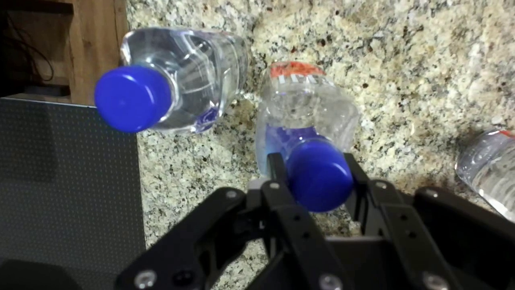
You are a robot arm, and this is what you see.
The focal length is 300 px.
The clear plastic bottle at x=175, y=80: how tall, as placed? 18.3cm
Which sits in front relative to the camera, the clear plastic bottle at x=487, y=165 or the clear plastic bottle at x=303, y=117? the clear plastic bottle at x=303, y=117
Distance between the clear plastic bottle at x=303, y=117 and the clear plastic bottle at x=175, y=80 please 7.2cm
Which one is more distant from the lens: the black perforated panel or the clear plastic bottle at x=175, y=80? the black perforated panel
